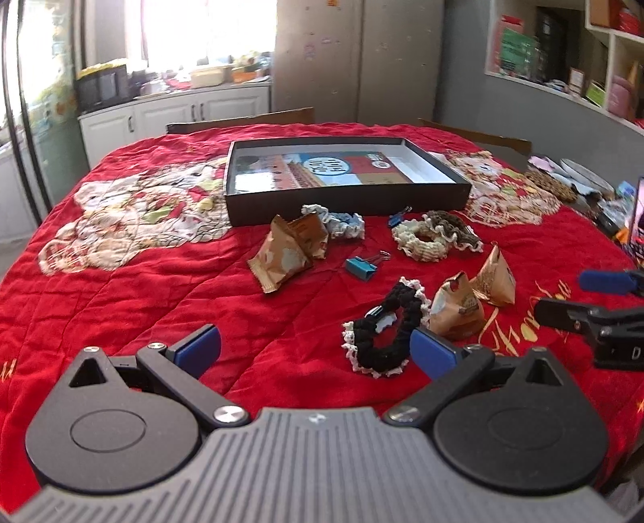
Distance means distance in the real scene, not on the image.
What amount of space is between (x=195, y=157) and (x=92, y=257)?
0.309 meters

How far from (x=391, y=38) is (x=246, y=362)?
1.639m

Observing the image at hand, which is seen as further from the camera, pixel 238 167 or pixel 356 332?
pixel 238 167

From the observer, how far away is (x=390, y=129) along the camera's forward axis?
70.0 centimetres

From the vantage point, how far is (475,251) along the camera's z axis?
0.999 ft

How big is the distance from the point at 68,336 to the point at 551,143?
139.8 cm

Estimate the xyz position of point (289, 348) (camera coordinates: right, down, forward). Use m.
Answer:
(-0.021, 0.065, 0.203)

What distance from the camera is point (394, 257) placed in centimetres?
29.2

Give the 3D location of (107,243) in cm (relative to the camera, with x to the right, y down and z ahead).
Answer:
(-25.2, -1.4, 29.3)

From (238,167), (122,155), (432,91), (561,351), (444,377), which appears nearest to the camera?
(444,377)

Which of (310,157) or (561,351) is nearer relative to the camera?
(561,351)

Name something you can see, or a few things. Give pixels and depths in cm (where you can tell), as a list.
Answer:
- black tray [345, 198]: 33.5 cm
- small blue clip [398, 218]
- black scrunchie [386, 329]: 21.7 cm

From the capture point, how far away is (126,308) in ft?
0.726

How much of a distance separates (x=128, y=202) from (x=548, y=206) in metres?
0.705

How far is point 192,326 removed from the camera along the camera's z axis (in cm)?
21.4

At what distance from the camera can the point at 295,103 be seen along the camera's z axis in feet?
4.540

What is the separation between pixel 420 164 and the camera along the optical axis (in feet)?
1.569

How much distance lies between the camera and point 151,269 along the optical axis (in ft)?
0.858
